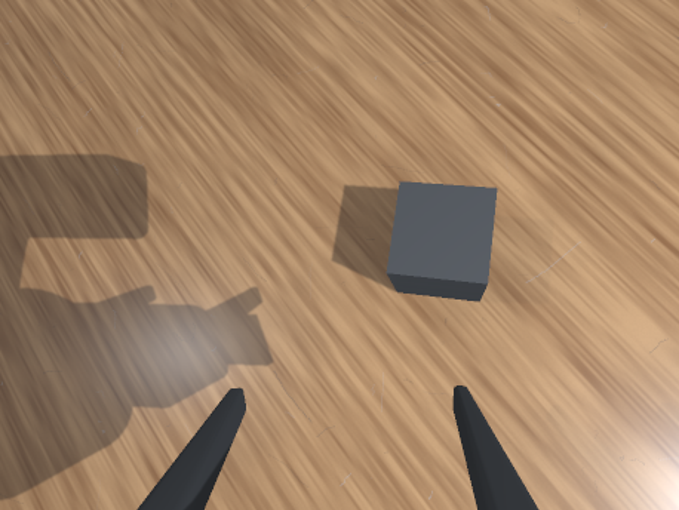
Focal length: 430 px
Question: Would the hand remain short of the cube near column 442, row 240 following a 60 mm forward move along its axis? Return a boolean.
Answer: True

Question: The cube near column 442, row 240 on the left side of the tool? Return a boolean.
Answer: False

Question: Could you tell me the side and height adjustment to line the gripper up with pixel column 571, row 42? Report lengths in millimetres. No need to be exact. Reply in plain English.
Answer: 108 mm to the right and 82 mm up in the tool frame.

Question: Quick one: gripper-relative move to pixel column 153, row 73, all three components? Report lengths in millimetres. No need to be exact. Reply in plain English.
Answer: To get to pixel column 153, row 73: 132 mm to the left, 68 mm up and 220 mm forward.

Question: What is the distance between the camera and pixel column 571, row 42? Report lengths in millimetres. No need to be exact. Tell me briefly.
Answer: It's about 225 mm away.

